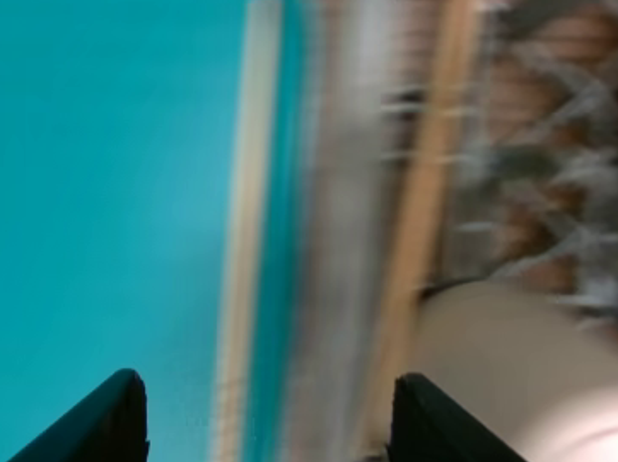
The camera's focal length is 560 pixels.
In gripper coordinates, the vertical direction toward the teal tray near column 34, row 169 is down.
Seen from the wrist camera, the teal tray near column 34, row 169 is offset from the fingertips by 10.8 cm left.
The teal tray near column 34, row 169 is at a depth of 25.4 cm.
